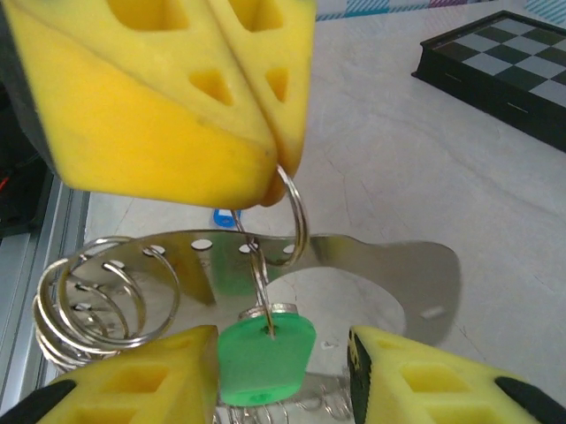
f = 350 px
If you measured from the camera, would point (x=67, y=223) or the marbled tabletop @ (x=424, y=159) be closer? point (x=67, y=223)
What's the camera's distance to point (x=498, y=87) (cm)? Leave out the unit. 37.1
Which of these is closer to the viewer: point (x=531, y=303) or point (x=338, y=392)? point (x=338, y=392)
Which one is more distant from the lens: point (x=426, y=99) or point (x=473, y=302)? point (x=426, y=99)
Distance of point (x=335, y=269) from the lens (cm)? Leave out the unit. 26.4
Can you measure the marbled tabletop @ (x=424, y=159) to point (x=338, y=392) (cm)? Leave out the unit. 23.9
